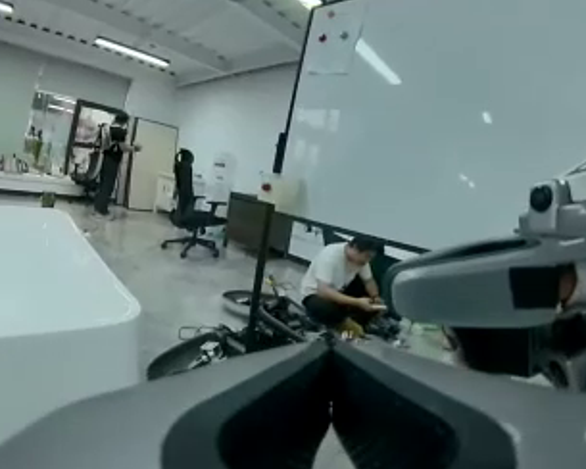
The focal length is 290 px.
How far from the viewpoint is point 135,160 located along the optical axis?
4967mm

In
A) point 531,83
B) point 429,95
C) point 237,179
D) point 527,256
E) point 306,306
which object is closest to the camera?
point 527,256

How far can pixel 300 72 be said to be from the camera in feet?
3.311

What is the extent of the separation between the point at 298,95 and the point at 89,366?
1.043 m

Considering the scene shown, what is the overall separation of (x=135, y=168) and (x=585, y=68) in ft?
19.223

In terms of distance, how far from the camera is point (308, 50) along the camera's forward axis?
0.985 m

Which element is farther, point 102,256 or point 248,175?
point 248,175

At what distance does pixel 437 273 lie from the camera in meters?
0.127

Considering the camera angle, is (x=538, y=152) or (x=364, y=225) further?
(x=364, y=225)

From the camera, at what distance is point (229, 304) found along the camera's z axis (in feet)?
6.737

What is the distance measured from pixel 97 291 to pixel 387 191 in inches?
34.12

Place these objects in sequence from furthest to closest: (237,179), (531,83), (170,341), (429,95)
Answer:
(237,179) > (170,341) > (429,95) > (531,83)

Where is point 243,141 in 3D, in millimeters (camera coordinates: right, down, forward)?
(-766, -1379, 4203)

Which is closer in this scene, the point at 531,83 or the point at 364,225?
the point at 531,83

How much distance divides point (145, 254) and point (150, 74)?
390.7 cm

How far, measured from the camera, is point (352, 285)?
7.207 feet

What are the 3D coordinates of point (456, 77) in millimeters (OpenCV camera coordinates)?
(435, -425, 640)

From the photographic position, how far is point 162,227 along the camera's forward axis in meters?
4.077

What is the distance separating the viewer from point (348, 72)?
87.0cm

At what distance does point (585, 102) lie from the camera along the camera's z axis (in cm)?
42.8

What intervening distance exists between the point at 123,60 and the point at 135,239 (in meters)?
3.646

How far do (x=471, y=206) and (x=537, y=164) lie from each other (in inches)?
7.51

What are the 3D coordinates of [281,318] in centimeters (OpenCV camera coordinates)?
(-7.9, 53.5, 184.4)
